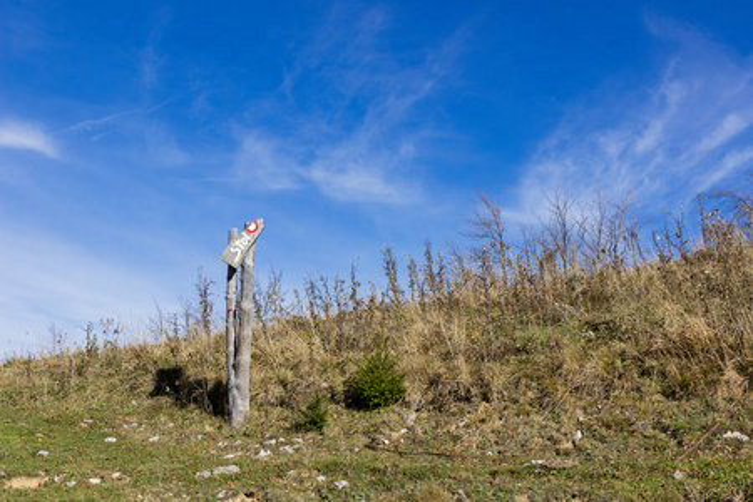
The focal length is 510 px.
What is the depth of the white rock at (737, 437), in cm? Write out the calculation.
Edges: (723, 434), (749, 439)
True size ≈ 29.5 cm
Size in pixels = √((749 − 723)² + (439 − 434)²) = 26 px
Depth = focal length × true size / size in pixels = 510 × 29.5 / 26 = 578.7 cm
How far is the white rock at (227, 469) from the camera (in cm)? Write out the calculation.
Edges: (211, 472), (239, 468)
True size ≈ 33.7 cm
Size in pixels = √((239 − 211)² + (472 − 468)²) = 28 px
Depth = focal length × true size / size in pixels = 510 × 33.7 / 28 = 613.8 cm
